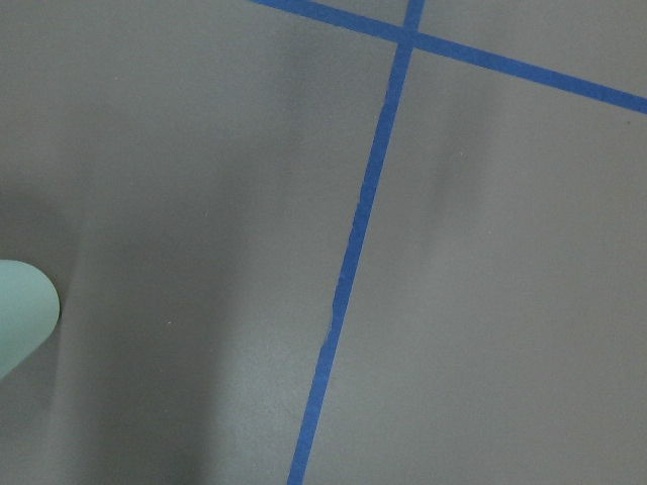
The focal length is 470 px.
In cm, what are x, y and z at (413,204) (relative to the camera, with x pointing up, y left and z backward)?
(2.4, -6.0, -30.8)

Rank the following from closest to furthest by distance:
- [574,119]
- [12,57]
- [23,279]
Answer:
[23,279]
[12,57]
[574,119]

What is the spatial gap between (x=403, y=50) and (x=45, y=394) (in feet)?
1.047

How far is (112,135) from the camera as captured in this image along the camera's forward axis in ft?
0.953

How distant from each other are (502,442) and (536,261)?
0.421 feet

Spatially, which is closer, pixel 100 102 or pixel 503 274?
pixel 100 102

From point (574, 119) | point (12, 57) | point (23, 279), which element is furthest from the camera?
point (574, 119)

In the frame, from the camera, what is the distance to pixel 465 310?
31.6 centimetres

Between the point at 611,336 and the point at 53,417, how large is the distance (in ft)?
1.244

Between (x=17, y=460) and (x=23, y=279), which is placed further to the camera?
(x=17, y=460)

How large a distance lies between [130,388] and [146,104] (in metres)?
0.182

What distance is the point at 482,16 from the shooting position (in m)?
0.303

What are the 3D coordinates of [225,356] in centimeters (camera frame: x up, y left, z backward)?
(-7.6, 6.4, -30.6)

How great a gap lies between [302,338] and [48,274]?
16.6 centimetres

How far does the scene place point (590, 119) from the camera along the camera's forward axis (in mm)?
313

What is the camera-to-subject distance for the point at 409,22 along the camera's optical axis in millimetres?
300

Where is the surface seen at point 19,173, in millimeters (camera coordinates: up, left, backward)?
(42, 188, -288)

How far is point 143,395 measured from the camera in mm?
303

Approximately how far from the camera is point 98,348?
298 millimetres

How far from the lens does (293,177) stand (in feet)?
0.987

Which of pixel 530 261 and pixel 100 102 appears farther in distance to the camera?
pixel 530 261

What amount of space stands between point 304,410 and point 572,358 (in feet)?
0.621

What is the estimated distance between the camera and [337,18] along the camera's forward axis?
0.296 m
